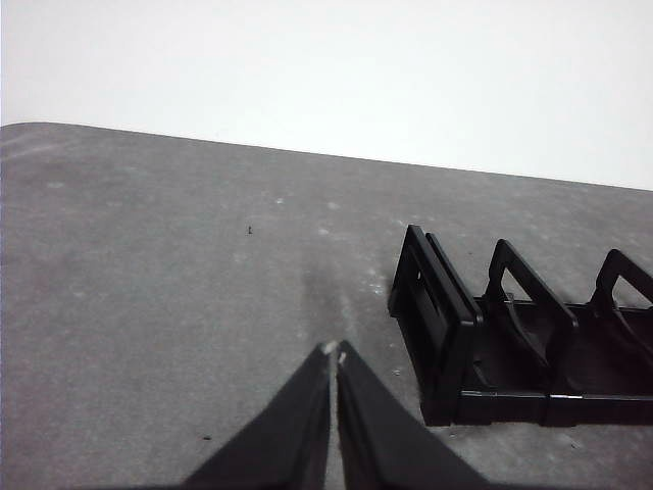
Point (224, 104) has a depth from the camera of 0.674 m.
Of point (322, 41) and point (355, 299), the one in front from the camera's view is point (355, 299).
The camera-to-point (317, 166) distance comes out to 0.670 m.
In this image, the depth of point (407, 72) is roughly 0.665 m.
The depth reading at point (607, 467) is 0.271 m.
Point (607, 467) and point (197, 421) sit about 0.238 m from each other.
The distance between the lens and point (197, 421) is 0.259 m.
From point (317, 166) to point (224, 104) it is 0.162 m.
